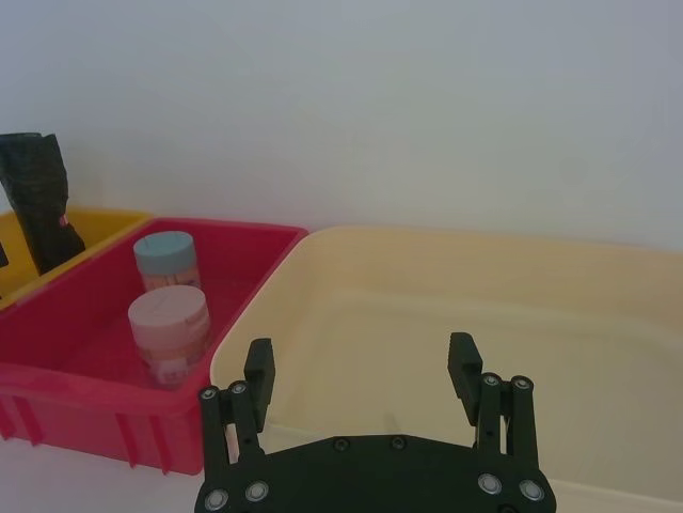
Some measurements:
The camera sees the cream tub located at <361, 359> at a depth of 0.353 m.
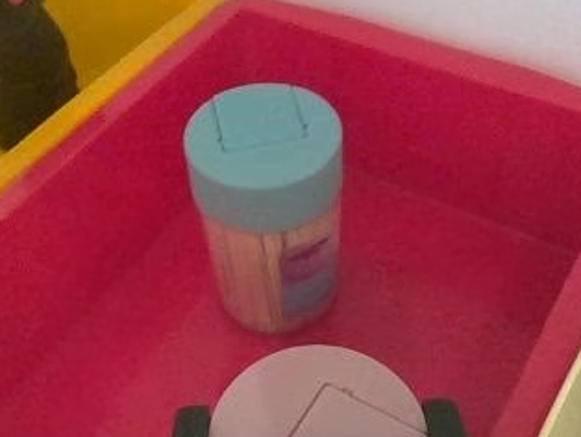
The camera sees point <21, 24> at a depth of 0.308 m.
